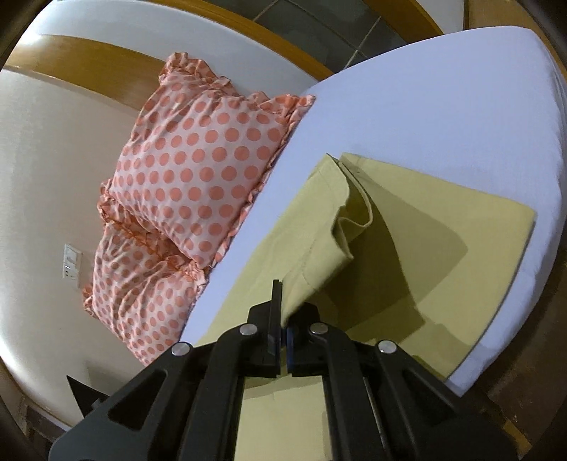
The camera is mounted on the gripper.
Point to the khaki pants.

(x=418, y=248)

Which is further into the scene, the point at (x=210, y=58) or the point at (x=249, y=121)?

the point at (x=210, y=58)

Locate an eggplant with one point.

There isn't an eggplant in this view.

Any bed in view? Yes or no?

yes

